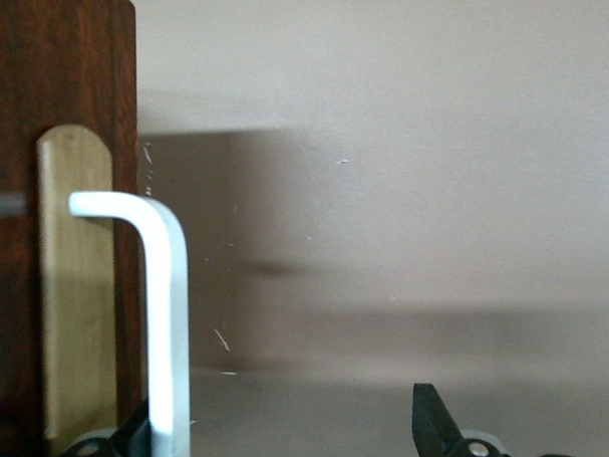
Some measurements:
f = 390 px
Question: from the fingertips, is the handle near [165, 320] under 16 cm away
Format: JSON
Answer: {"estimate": true}

